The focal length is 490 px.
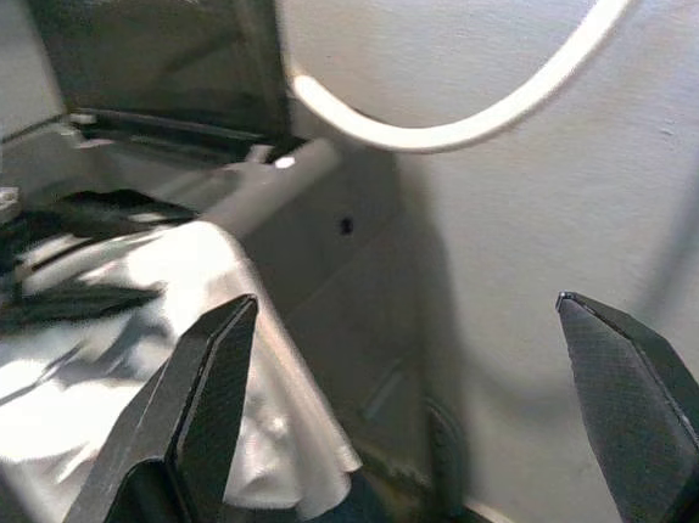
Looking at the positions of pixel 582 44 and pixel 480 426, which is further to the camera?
pixel 480 426

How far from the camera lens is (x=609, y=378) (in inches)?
3.57

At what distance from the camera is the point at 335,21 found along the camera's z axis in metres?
0.483

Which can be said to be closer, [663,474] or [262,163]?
[663,474]

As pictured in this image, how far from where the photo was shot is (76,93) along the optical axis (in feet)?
1.977

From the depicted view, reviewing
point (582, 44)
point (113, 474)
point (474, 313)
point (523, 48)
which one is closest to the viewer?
point (113, 474)

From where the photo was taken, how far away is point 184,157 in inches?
19.17

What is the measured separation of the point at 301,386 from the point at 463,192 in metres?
0.282

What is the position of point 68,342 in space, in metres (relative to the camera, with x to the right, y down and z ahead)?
(-0.146, 0.042, 0.259)

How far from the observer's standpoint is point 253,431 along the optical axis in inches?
11.60

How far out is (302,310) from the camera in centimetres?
40.5

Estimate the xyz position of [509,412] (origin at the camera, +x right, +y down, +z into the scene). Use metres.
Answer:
(0.211, 0.199, 0.655)

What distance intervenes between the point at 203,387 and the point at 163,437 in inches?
0.44

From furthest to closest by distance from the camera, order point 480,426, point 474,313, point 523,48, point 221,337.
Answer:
point 480,426 → point 474,313 → point 523,48 → point 221,337

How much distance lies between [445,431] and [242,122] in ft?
1.829

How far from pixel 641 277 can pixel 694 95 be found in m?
0.164

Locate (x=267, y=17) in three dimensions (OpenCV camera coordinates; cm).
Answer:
(-5.9, -17.6, 35.0)

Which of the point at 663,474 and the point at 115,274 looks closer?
the point at 663,474

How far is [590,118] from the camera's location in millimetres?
382

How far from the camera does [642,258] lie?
0.421 metres

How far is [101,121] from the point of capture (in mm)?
586

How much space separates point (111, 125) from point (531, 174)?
471 millimetres

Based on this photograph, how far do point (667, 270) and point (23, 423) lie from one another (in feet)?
1.518
